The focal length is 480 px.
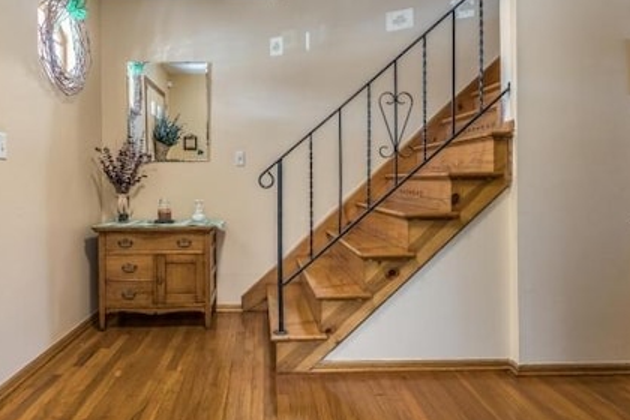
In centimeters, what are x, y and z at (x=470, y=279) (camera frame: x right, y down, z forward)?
(82, 37, 264)

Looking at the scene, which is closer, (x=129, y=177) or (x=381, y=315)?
(x=381, y=315)

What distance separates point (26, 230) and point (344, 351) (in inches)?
70.6

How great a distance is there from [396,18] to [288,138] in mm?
1265

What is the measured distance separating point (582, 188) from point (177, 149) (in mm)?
2725

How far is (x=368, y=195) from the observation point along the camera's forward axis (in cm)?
345

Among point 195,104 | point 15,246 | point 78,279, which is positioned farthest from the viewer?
point 195,104

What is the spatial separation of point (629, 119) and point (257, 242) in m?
2.49

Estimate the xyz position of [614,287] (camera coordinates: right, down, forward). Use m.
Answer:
(1.55, 0.40, 2.64)

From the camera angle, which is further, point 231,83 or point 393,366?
point 231,83

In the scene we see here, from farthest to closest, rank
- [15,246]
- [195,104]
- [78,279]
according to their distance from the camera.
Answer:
[195,104], [78,279], [15,246]

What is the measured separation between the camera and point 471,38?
3.84 meters

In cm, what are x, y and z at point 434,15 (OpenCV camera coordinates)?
(92, -153, 377)

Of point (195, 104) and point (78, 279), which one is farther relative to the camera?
point (195, 104)

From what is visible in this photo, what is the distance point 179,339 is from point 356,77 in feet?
7.69

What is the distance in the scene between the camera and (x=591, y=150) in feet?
8.59

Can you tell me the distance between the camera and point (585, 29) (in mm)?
2602

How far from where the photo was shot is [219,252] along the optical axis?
12.1ft

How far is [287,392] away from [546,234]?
61.8 inches

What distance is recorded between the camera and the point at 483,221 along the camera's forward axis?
8.65ft

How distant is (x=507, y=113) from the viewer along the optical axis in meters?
2.70

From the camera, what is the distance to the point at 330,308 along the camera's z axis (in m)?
2.55

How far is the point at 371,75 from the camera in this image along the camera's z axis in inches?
148
